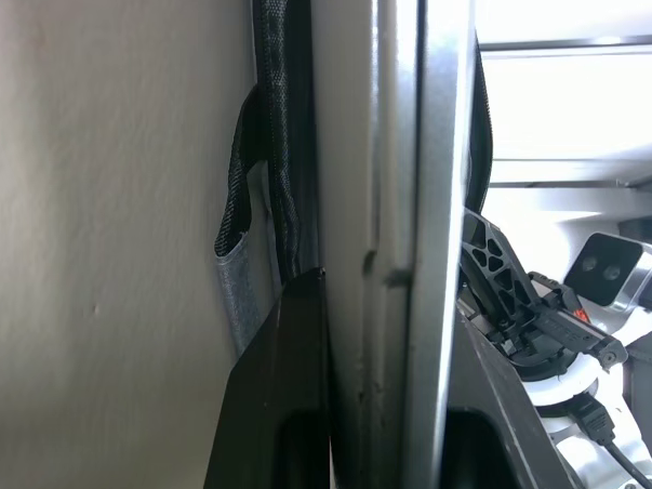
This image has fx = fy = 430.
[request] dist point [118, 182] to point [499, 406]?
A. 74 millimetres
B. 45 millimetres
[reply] A
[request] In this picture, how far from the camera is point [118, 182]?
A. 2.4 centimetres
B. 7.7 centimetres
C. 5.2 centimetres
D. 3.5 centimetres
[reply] B
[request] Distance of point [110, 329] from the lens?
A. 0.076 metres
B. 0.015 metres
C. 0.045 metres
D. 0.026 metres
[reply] A
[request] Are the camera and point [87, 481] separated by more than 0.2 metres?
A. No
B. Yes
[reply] A
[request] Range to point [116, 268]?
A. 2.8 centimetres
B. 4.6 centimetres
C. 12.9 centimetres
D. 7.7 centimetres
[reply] D
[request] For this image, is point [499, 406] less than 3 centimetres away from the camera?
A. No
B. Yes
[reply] A
